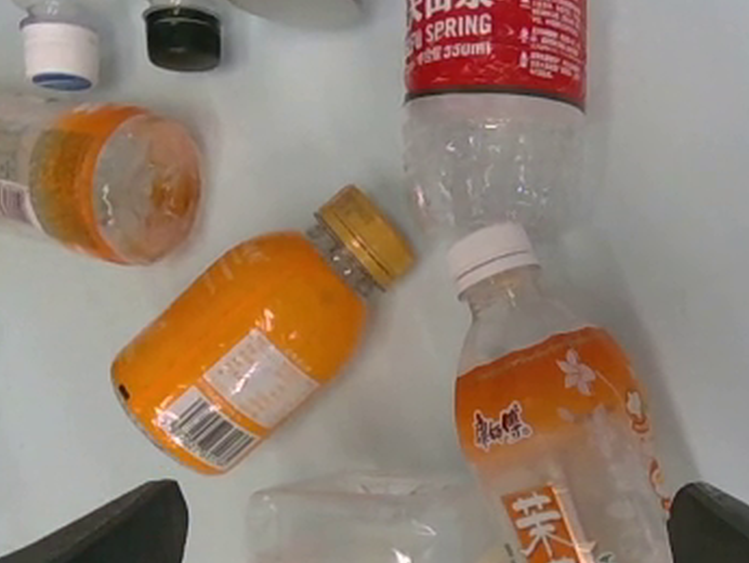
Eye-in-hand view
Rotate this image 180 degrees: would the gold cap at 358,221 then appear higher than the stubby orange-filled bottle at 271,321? no
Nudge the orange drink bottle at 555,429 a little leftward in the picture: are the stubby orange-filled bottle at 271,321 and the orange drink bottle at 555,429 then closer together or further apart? closer together
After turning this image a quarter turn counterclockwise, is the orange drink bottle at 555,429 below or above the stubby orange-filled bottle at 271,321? above
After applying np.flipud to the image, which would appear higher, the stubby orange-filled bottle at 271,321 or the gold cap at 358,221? the stubby orange-filled bottle
